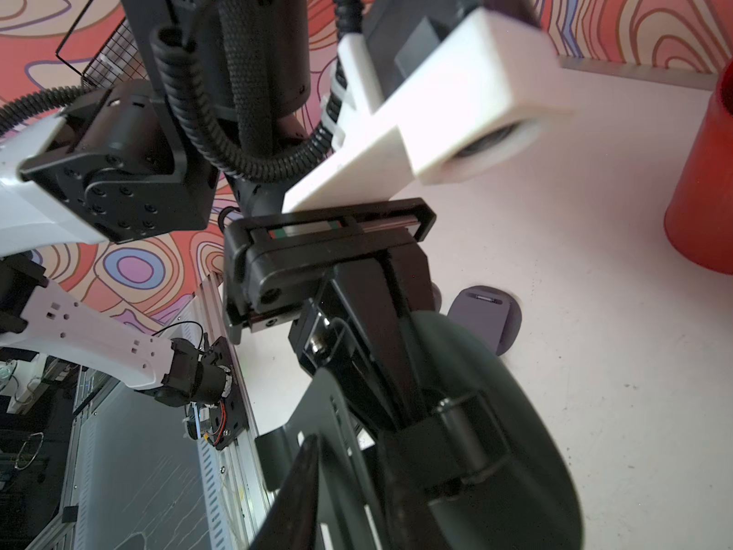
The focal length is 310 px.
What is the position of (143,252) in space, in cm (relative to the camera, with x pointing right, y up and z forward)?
(-50.9, 4.7, 67.4)

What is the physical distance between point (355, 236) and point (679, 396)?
0.334 metres

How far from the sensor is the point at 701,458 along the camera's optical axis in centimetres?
26.0

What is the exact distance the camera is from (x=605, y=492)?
10.90 inches

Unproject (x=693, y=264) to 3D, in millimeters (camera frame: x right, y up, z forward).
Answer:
(313, 9, 313)

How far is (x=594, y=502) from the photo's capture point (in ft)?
0.912

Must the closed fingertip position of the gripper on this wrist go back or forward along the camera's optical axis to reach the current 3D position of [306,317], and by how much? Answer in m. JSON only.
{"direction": "forward", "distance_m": 0.041}

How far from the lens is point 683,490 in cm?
25.7

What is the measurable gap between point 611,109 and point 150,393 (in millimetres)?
745

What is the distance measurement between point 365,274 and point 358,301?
1.2 centimetres

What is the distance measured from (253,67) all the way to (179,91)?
5.2 cm

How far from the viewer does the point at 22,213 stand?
0.174 m

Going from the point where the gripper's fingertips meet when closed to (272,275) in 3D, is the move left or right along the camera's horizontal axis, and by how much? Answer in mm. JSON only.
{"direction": "left", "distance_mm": 27}

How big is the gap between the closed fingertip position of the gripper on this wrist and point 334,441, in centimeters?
0.9

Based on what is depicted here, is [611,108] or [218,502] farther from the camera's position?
[218,502]

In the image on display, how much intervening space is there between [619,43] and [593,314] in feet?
1.216

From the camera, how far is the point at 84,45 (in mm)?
449

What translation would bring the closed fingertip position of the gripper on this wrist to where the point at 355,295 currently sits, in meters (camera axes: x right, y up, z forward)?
(0.000, 0.043, 0.017)

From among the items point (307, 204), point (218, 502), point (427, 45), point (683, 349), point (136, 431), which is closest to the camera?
point (427, 45)

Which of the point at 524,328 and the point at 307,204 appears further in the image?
the point at 524,328

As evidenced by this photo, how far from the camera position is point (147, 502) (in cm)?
54.7

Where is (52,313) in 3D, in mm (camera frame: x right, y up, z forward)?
(-334, -38, 309)

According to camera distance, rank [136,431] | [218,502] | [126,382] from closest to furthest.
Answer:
[126,382]
[218,502]
[136,431]

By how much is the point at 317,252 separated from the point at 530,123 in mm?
73

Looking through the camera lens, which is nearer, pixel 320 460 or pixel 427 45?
pixel 427 45

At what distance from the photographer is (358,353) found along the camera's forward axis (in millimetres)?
114

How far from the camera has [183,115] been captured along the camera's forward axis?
3.64 inches
